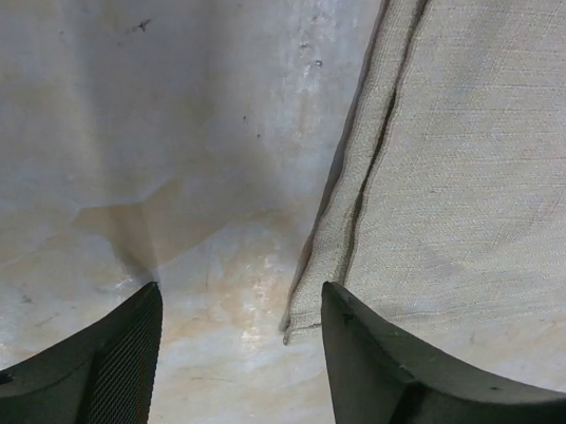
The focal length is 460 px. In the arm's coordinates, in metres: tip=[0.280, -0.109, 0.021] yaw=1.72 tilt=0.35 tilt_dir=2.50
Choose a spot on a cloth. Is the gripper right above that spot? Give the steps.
Cloth: pixel (500, 219)
Going straight down, the gripper lands at: (235, 276)
Gap right in the image ≈ 0.102 m
Gap up in the image ≈ 0.008 m
Image right, in the arm's axes = (cos(yaw), sin(yaw)) = (cos(1.72), sin(1.72)) = (-0.149, 0.989)
Image up, in the arm's axes = (-sin(yaw), cos(yaw)) = (-0.989, -0.149)
Move = gap right × image right + gap up × image up = 0.102 × (-0.149, 0.989) + 0.008 × (-0.989, -0.149) = (-0.023, 0.100) m
Target = tip + move = (0.280, -0.109) + (-0.023, 0.100) = (0.257, -0.009) m
Distance to move = √((-0.023)² + 0.100²) = 0.103 m
Lined up (within 0.02 m)? 0.103 ≥ 0.02, so no
